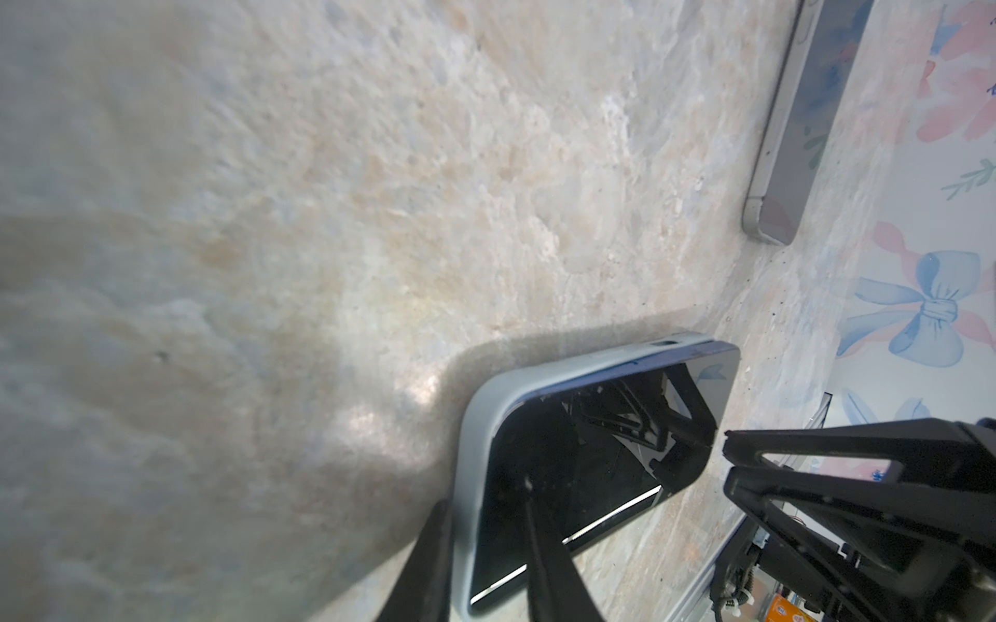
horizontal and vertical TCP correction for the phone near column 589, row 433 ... Right: 1.3 inches, up: 0.3 inches
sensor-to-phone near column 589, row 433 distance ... 4.3 inches
